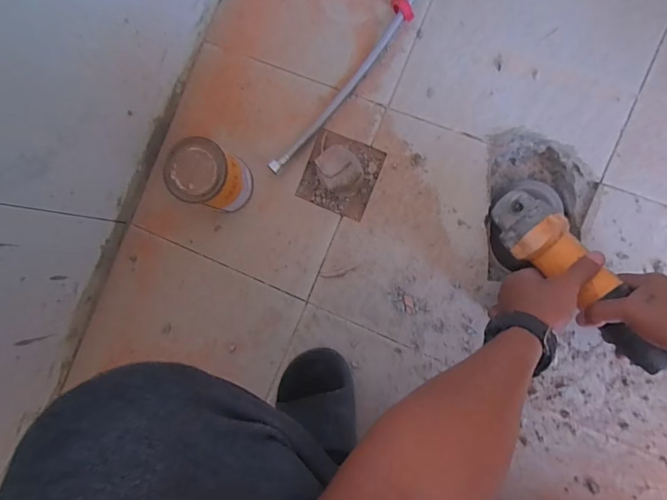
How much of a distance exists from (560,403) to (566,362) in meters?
0.06

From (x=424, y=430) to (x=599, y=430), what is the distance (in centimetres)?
40.1

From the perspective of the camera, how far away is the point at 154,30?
51.3 cm

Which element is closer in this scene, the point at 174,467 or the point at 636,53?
the point at 174,467

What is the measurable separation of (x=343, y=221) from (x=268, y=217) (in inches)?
4.28

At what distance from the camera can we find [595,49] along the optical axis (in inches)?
21.39

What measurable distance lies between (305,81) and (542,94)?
1.074 feet

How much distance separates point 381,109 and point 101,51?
1.156ft

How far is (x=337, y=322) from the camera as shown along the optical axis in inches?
22.78

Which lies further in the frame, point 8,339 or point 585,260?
point 8,339

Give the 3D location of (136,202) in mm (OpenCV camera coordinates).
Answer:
(-298, -71, 617)

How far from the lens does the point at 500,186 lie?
2.007 ft

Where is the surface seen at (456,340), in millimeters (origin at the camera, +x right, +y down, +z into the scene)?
(166, 123, 553)

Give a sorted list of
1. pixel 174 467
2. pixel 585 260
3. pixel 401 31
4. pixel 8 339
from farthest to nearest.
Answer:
1. pixel 401 31
2. pixel 8 339
3. pixel 585 260
4. pixel 174 467

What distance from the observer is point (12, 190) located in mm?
419

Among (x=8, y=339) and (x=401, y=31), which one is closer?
(x=8, y=339)

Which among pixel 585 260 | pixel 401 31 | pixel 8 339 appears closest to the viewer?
pixel 585 260

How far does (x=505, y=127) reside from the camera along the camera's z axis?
1.809ft

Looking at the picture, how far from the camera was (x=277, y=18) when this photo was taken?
60.3 cm

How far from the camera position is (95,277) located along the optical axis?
606 mm

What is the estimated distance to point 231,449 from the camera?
0.697ft

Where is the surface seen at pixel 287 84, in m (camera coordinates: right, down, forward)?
(-0.067, -0.243, 0.598)

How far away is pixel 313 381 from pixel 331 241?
193mm
